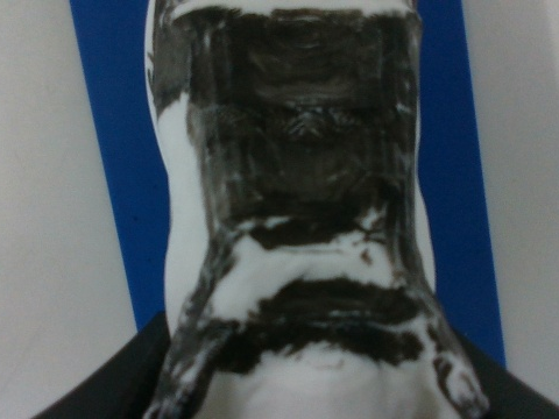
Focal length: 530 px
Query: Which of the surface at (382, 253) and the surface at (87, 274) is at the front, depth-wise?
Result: The surface at (382, 253)
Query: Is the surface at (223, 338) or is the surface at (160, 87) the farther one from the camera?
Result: The surface at (160, 87)
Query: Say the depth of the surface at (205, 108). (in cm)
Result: Around 8.0 cm
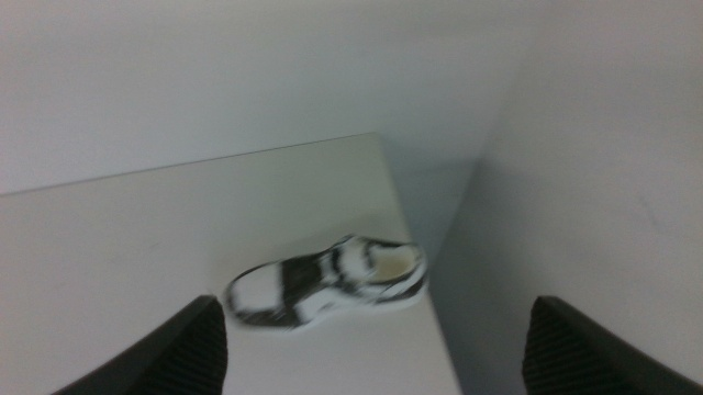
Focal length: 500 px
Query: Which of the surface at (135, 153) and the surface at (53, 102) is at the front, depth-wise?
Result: The surface at (53, 102)
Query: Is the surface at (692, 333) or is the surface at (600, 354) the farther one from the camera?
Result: The surface at (692, 333)
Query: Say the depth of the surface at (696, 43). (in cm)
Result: Around 31.2 cm
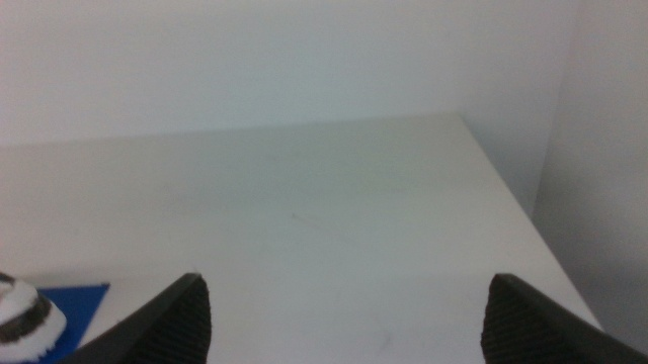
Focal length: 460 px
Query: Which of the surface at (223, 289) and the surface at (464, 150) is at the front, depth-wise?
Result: The surface at (223, 289)
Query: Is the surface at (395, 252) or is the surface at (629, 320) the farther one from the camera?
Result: The surface at (629, 320)
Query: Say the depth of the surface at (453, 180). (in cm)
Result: Around 50.0 cm
